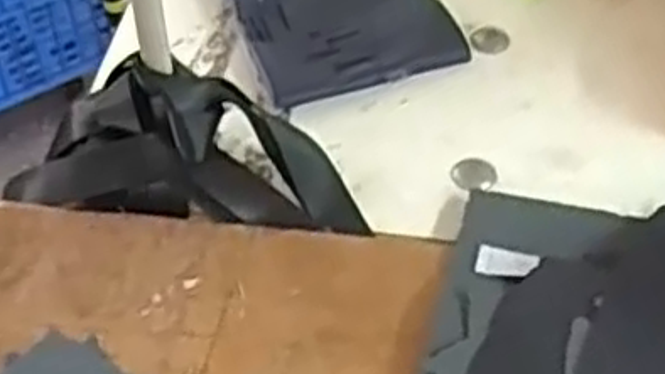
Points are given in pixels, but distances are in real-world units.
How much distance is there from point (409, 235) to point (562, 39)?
0.610 ft

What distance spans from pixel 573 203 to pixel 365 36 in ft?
0.556

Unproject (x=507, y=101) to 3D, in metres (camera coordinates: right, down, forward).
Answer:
(0.105, -0.051, 0.656)

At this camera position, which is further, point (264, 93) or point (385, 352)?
point (264, 93)

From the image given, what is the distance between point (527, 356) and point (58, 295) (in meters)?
0.244

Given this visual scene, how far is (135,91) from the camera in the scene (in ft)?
1.978

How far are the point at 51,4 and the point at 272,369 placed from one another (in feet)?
4.235

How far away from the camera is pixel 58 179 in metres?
0.613

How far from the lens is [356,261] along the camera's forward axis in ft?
1.902

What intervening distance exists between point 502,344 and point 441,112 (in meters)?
0.182

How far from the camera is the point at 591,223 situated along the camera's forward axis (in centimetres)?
58.5

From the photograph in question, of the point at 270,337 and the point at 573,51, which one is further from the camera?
the point at 573,51

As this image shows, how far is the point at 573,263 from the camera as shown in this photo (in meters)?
0.542

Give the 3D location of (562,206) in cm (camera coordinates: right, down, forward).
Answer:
(12.6, 1.1, 60.1)

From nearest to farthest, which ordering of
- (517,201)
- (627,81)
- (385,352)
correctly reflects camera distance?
(385,352)
(517,201)
(627,81)

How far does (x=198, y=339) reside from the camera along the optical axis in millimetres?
551

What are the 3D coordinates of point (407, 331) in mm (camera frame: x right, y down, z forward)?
(37, 71, 545)

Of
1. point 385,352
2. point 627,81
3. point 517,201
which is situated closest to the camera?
point 385,352

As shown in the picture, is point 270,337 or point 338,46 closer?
point 270,337

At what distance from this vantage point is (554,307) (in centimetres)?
52.0

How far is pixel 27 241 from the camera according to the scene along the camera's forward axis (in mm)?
612

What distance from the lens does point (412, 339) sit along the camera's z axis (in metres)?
0.540

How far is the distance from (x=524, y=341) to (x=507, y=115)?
0.590 ft
